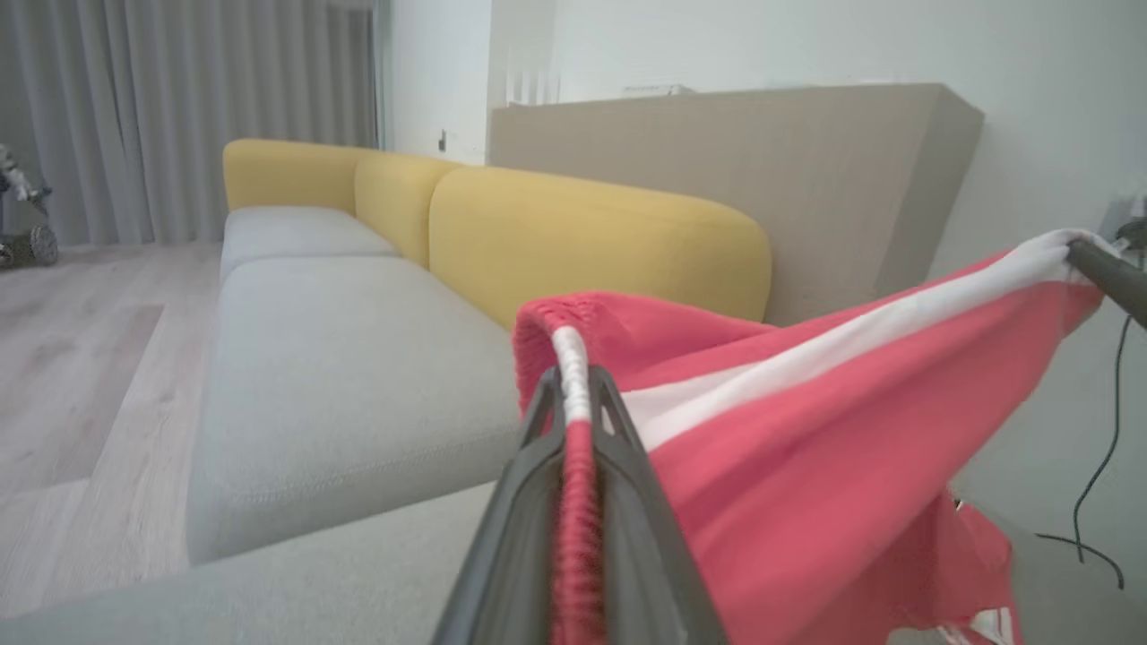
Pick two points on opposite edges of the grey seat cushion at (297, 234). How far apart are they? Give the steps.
Actual size ≈ 59.7 cm
Opposite edges: (223, 245), (365, 225)
Size in pixels = √((365 − 223)² + (245 − 225)²) = 143 px
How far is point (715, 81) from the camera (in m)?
1.197
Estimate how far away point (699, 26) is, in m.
1.218
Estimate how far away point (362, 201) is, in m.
2.305
